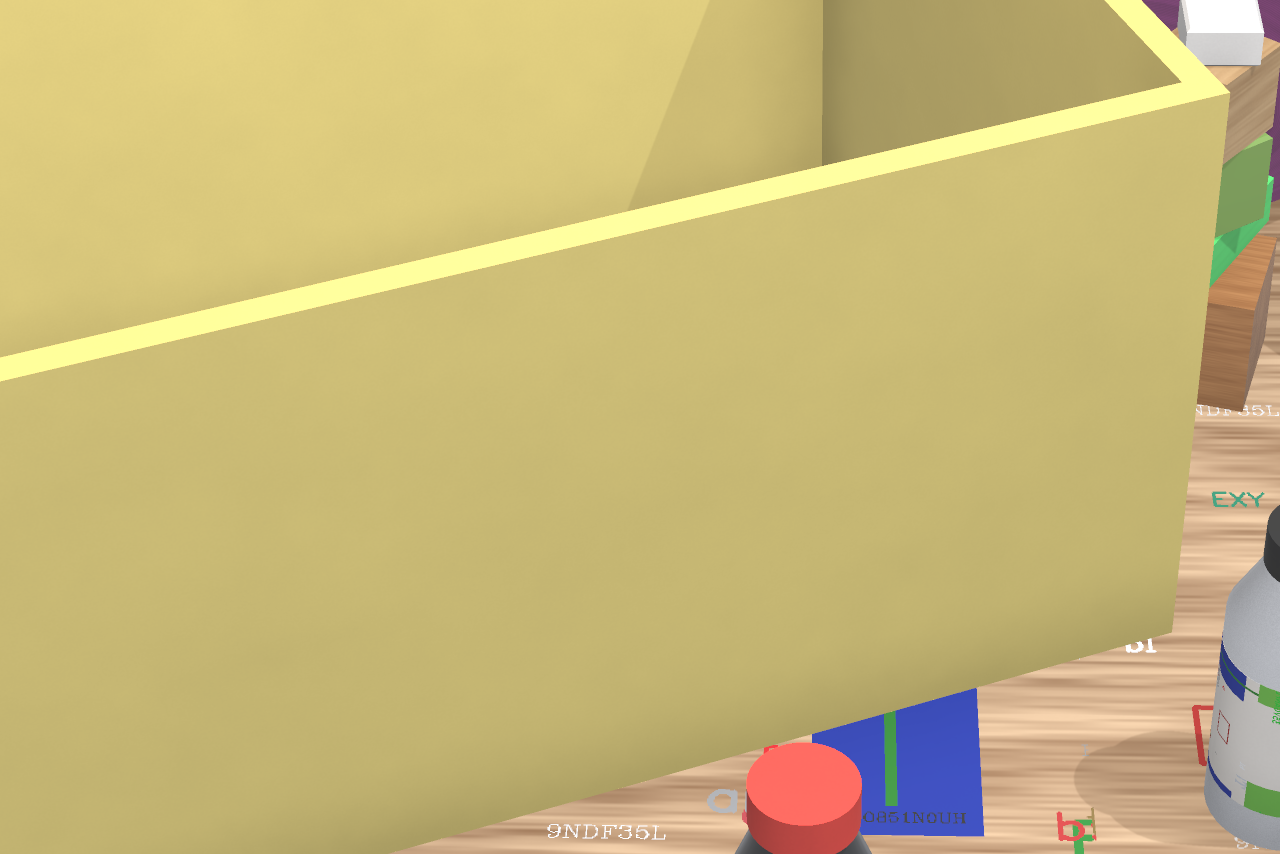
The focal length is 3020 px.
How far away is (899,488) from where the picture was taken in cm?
95.3

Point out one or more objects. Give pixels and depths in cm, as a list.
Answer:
- block [1222, 31]: 104.8 cm

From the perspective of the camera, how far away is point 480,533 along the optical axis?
903 mm

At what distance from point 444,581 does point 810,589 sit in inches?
5.00

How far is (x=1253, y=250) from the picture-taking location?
1.131 meters

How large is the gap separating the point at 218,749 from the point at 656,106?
1.250ft

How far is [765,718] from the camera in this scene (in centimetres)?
99.5

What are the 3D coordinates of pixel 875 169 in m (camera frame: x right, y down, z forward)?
(0.068, -0.075, 0.876)

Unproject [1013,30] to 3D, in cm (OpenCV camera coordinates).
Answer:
(12.6, -13.4, 101.9)

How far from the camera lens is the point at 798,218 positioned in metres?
0.873

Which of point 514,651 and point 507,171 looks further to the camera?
point 507,171

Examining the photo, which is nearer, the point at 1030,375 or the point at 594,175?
the point at 1030,375

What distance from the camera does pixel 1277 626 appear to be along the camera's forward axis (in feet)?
2.988

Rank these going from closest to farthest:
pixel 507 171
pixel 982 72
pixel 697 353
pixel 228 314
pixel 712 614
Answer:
pixel 228 314, pixel 697 353, pixel 712 614, pixel 982 72, pixel 507 171

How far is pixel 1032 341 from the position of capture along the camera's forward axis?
935 millimetres

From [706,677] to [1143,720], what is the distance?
152 millimetres

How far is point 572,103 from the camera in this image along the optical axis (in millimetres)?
1180

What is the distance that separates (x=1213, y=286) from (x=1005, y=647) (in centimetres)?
18.4
